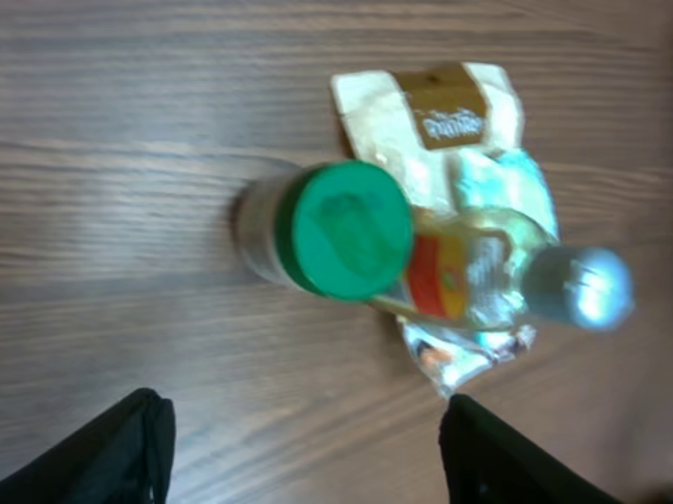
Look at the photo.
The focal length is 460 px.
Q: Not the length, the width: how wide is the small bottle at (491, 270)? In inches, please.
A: The small bottle at (491, 270): about 2.2 in.
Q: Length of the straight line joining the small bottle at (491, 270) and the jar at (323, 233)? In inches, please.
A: Somewhere around 2.9 in.
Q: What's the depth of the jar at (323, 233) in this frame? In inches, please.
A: Maybe 8.1 in.
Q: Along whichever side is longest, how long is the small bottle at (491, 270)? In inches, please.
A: around 3.7 in
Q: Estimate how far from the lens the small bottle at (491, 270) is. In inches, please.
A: Depth: 7.6 in.
